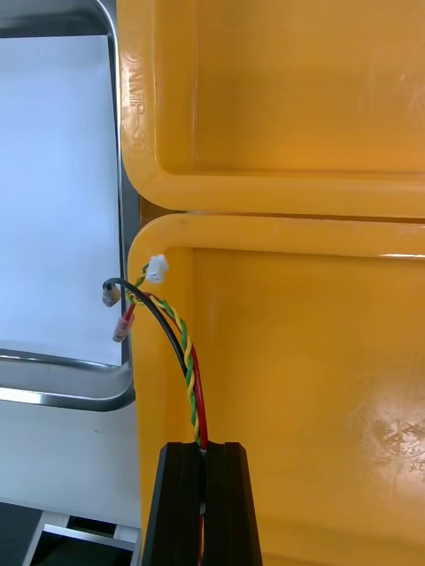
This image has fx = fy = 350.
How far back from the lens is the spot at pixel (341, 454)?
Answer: 250 millimetres
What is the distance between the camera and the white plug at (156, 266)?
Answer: 154 millimetres
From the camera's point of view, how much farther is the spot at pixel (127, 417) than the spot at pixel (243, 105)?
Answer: 80 millimetres
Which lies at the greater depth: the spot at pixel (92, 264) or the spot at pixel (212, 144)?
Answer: The spot at pixel (92, 264)
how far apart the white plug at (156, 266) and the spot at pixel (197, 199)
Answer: 34 millimetres
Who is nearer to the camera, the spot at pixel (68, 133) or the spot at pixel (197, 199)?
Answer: The spot at pixel (197, 199)
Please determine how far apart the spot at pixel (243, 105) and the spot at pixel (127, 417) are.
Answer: 238 millimetres
